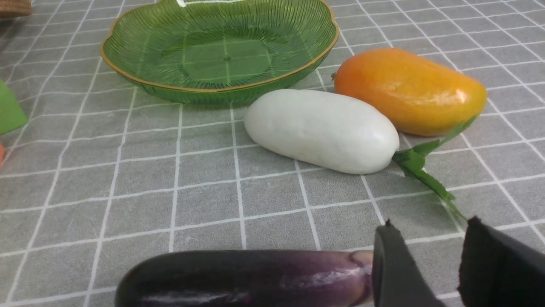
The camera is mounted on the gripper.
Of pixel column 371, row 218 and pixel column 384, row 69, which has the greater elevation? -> pixel column 384, row 69
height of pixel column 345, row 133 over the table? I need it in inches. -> about 1.6 inches
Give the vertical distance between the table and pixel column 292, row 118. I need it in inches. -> about 1.6 inches
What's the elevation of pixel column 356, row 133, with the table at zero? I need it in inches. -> about 1.6 inches
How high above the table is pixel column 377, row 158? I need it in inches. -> about 0.8 inches
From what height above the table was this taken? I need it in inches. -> about 8.4 inches
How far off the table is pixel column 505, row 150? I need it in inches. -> about 0.0 inches
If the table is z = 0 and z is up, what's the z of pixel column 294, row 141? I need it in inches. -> about 1.1 inches
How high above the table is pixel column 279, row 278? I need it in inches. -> about 1.8 inches
